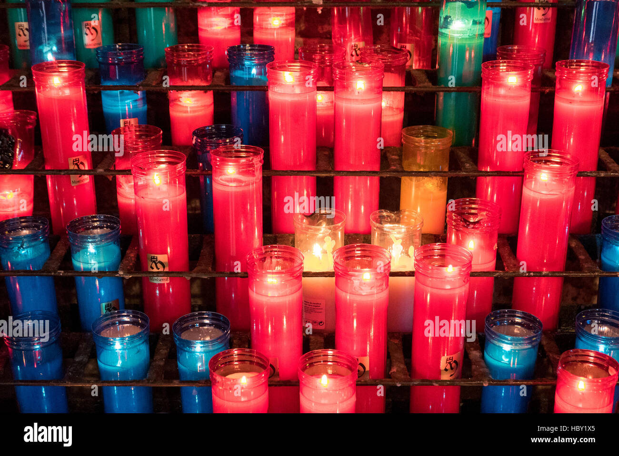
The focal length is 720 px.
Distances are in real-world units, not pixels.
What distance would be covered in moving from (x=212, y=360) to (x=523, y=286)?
36.7 inches

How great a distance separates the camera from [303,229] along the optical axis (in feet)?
6.66

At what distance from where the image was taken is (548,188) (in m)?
1.92

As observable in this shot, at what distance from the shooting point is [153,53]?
2.25 meters

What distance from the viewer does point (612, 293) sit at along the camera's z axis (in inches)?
84.8

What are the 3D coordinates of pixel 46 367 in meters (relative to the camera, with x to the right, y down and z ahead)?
(-0.75, 0.40, 2.08)

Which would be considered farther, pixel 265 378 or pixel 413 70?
pixel 413 70

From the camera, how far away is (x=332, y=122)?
219cm

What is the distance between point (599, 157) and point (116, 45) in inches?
58.0

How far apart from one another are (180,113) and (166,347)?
699mm

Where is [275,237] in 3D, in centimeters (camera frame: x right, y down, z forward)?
(-10, 3, 217)

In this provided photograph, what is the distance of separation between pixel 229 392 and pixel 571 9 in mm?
1582

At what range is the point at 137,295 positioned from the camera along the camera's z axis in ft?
8.29

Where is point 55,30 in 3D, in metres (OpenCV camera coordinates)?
(-0.72, -0.56, 2.06)

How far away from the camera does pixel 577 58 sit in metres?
2.10

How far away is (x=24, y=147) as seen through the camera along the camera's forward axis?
2.14 m

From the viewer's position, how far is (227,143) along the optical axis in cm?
203

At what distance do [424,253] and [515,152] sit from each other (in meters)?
0.38

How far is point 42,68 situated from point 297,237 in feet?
2.76
